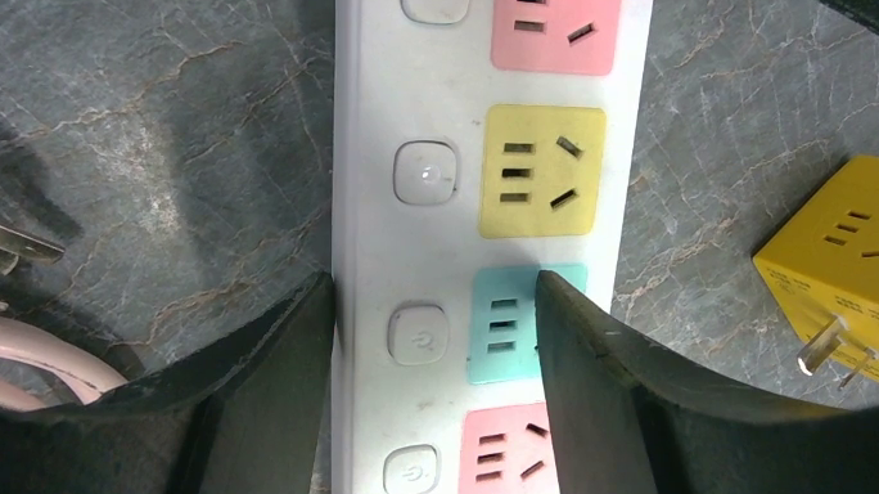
Poking the cyan socket located at (x=504, y=318) so it drifts toward the white power strip located at (x=369, y=99): right or left side, as the camera sees it?
right
A speaker who always confuses left and right asks for 'the right one' of the white power strip located at (x=369, y=99) and the cyan socket located at (x=504, y=318) in this picture. Which do they actually want, the cyan socket located at (x=504, y=318) or the white power strip located at (x=369, y=99)?
the white power strip
